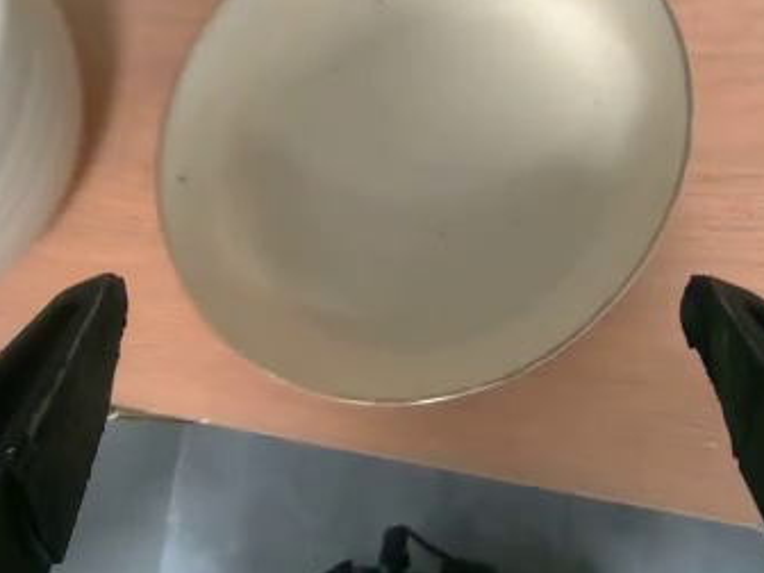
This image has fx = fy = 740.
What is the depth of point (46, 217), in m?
0.253
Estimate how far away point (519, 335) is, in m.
0.205
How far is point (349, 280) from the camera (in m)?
0.231
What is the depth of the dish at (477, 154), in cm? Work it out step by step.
True size ~ 15.2 cm
Edges: (160, 154), (687, 154)
Size in the image = 687 - 160 = 527 px
Depth = focal length * true size / size in the image = 740 * 15.2 / 527 = 21.3 cm
